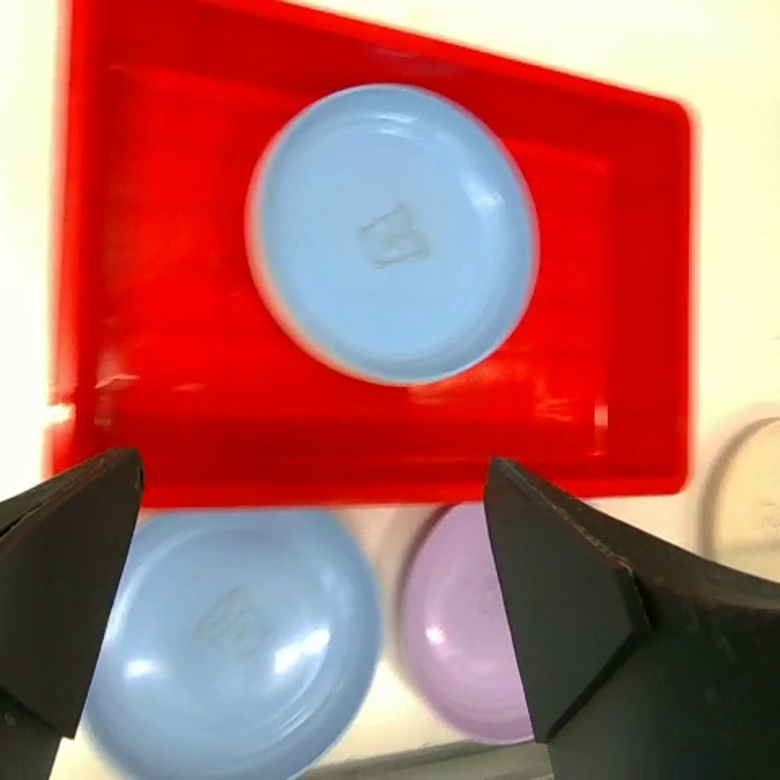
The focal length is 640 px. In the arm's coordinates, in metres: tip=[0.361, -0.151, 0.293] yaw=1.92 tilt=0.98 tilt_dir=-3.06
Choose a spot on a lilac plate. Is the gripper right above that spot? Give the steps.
Lilac plate: at (459, 657)
Going straight down, the gripper lands at: (169, 441)
Offset right in the picture ≈ 0.218 m
Offset up in the picture ≈ -0.165 m
Picture right, in the arm's axes = (cos(yaw), sin(yaw)) = (cos(1.92), sin(1.92)) = (-0.342, 0.940)
Picture up, in the arm's axes = (-sin(yaw), cos(yaw)) = (-0.940, -0.342)
Move = offset right * picture right + offset up * picture up = 0.218 * (-0.342, 0.940) + (-0.165) * (-0.940, -0.342) = (0.081, 0.261) m
New position = tip + move = (0.361, -0.151) + (0.081, 0.261) = (0.442, 0.110) m
Distance to move = sqrt(0.081^2 + 0.261^2) = 0.273 m
Lined up (within 0.02 m)? 0.273 >= 0.02, so no
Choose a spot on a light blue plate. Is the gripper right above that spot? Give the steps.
Light blue plate: at (394, 234)
Going straight down, the gripper lands at: (169, 441)
Offset right in the picture ≈ 0.145 m
Offset up in the picture ≈ 0.142 m
Picture right, in the arm's axes = (cos(yaw), sin(yaw)) = (cos(1.92), sin(1.92)) = (-0.342, 0.940)
Picture up, in the arm's axes = (-sin(yaw), cos(yaw)) = (-0.940, -0.342)
Move = offset right * picture right + offset up * picture up = 0.145 * (-0.342, 0.940) + 0.142 * (-0.940, -0.342) = (-0.183, 0.088) m
New position = tip + move = (0.361, -0.151) + (-0.183, 0.088) = (0.178, -0.063) m
Distance to move = sqrt((-0.183)^2 + 0.088^2) = 0.203 m
Lined up (within 0.02 m)? 0.203 >= 0.02, so no
